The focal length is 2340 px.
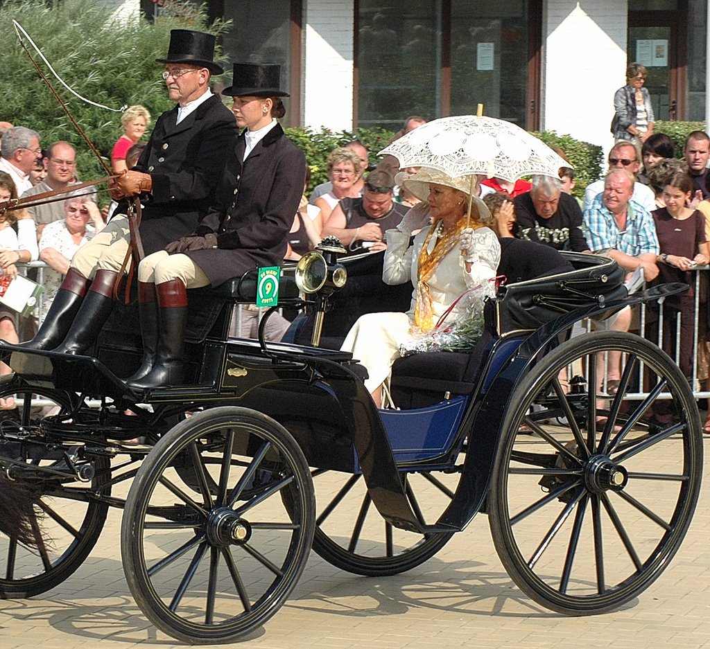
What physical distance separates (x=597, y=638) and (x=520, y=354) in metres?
1.12

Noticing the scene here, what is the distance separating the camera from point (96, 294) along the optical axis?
848cm

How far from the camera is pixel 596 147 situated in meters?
28.6

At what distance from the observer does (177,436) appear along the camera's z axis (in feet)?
25.0

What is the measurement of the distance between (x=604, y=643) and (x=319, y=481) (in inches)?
188

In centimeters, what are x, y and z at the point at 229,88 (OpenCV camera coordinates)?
(-50, -93, 925)

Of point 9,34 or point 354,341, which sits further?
point 9,34

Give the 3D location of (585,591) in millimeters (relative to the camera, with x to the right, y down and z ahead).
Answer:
(929, 1076, 9450)

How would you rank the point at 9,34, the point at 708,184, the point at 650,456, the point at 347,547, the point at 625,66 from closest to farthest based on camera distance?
the point at 347,547, the point at 650,456, the point at 708,184, the point at 9,34, the point at 625,66

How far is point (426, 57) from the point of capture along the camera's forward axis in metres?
30.1

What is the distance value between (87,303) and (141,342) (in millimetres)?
362

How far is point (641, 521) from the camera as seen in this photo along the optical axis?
11.4 metres

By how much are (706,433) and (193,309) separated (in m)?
7.57

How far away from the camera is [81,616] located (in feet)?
28.8

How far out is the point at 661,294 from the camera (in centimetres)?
929

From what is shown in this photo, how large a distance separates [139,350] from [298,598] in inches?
51.0

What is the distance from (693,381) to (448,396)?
21.8 ft

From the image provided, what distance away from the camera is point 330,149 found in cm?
2617

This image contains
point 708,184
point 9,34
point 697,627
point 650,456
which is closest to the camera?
point 697,627

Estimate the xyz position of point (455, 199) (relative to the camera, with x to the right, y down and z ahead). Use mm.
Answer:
(412, -510, 9574)

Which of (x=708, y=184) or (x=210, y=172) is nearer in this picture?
(x=210, y=172)

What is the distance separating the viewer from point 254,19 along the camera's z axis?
29.7 m

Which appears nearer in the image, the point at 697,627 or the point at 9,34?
the point at 697,627
